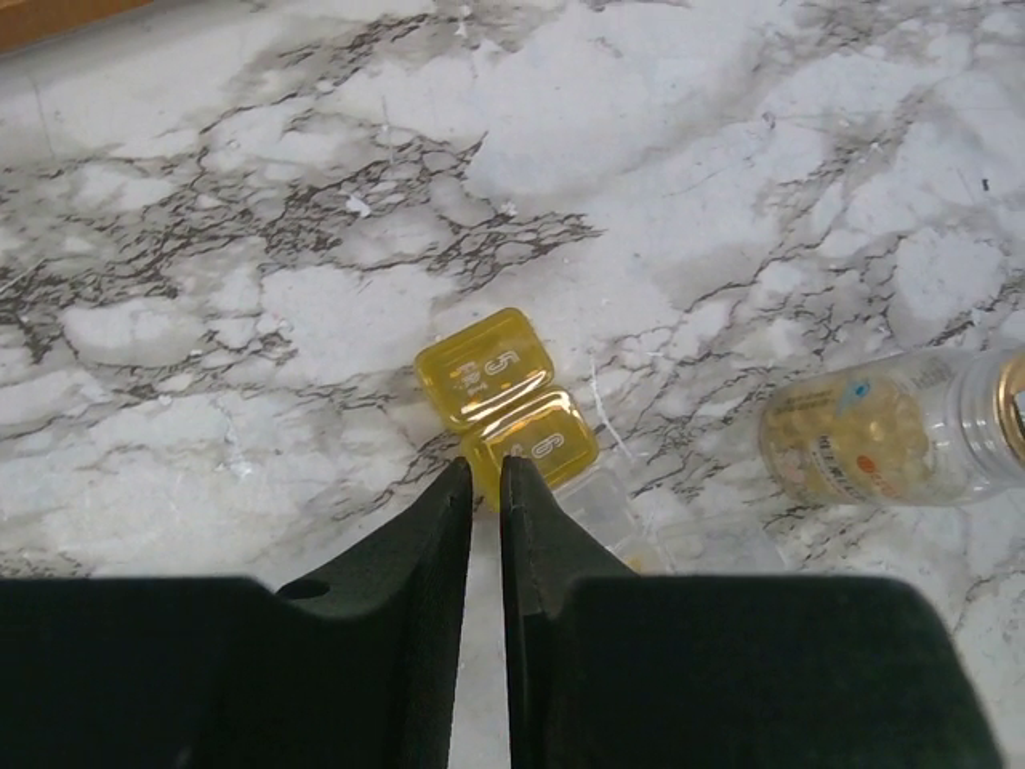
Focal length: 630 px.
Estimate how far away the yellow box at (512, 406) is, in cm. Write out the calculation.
Physical size ≈ 3.6 cm
Edge pixels: (457, 435), (555, 385)
Size in pixels = √((555 - 457)² + (435 - 385)²) = 110 px
Distance from the camera = focal length · physical size / size in pixels = 630 · 3.6 / 110 = 20.6 cm
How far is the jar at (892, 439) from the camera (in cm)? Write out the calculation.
Physical size ≈ 4.7 cm
Edge pixels: (890, 358), (895, 505)
Size in pixels = √((895 - 890)² + (505 - 358)²) = 147 px
Distance from the camera = focal length · physical size / size in pixels = 630 · 4.7 / 147 = 20.1 cm
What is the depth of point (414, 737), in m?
0.071
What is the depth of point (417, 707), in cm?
7.1
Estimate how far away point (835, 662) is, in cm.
3.2
